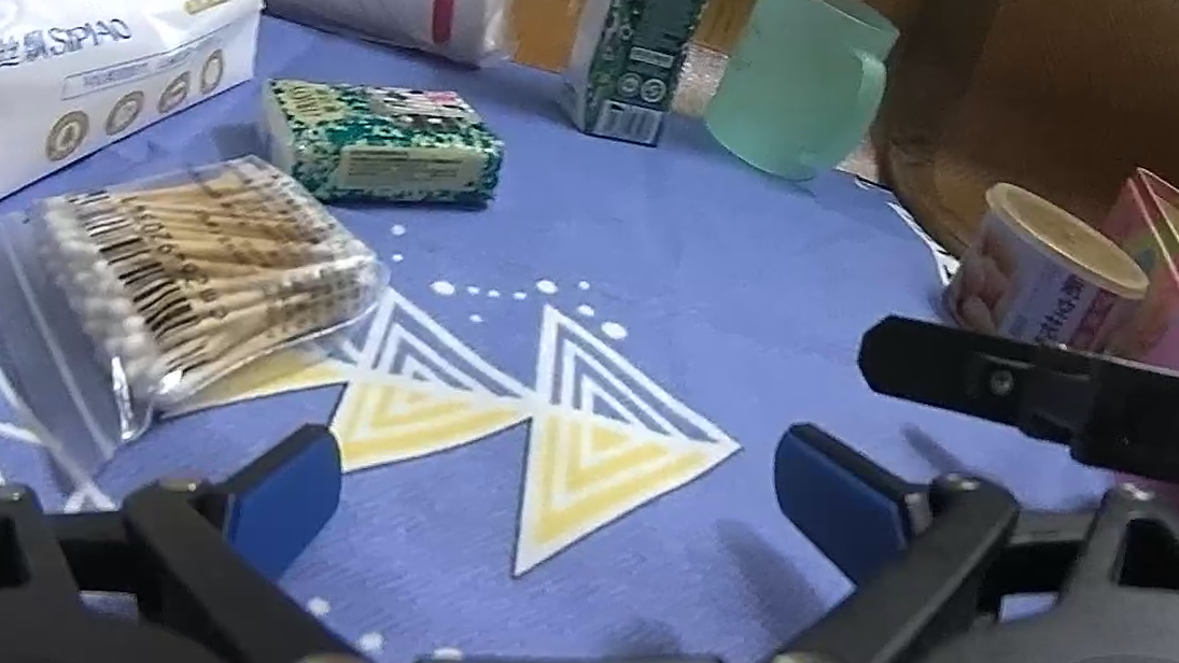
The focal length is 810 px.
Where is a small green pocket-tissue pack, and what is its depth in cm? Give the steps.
Position in the image: (382, 141)
Opposite edges: (262, 137), (504, 156)
Apparent size = sqrt((504 - 262)^2 + (156 - 137)^2) = 243 px
Physical size ≈ 7.9 cm
Distance from the camera = focal length * physical size / apparent size = 810 * 7.9 / 243 = 26.3 cm
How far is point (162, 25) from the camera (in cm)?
23.1
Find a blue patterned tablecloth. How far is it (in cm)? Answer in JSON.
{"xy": [603, 265], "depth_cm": 26.3}
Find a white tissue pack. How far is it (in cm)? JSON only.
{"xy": [43, 39], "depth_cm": 18.0}
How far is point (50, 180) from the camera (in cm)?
20.7
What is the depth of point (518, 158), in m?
0.323
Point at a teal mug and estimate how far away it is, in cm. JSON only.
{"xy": [797, 71], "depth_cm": 38.6}
